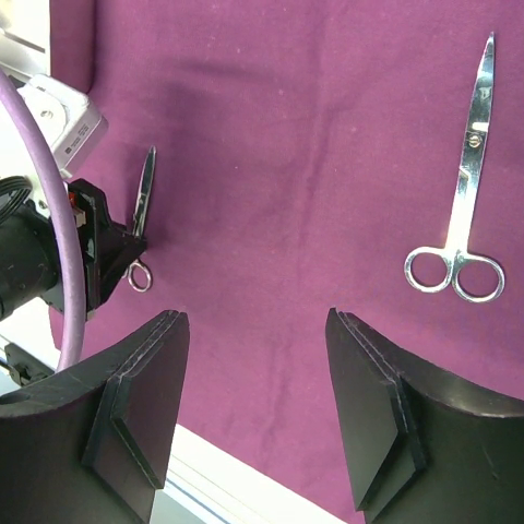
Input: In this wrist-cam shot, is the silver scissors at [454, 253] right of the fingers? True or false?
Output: true
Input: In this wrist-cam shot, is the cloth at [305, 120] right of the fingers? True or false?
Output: true
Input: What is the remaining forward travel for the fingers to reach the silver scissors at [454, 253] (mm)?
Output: approximately 74 mm
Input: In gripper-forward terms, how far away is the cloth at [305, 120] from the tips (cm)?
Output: approximately 15 cm
